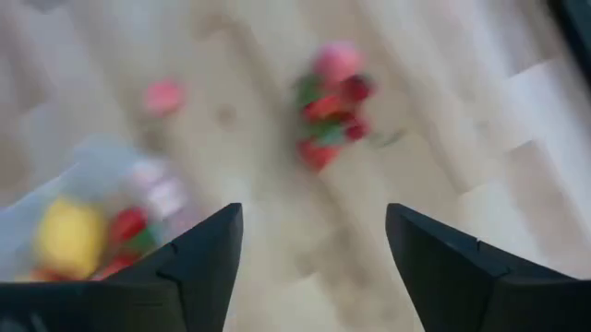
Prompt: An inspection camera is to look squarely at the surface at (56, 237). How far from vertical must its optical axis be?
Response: About 9 deg

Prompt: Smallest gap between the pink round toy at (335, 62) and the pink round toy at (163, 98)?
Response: About 11.2cm

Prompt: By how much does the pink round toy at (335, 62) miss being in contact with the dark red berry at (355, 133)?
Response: About 3.5cm

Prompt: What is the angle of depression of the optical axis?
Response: About 88 deg

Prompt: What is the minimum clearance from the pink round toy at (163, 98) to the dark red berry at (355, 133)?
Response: About 13.7cm

